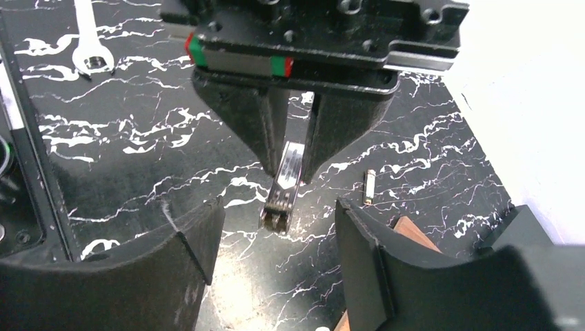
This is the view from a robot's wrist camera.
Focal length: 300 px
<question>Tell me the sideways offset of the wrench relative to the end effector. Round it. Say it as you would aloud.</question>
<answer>Left by twenty-four centimetres.</answer>
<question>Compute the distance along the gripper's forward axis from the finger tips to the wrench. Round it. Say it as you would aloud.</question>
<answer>Twenty-six centimetres.</answer>
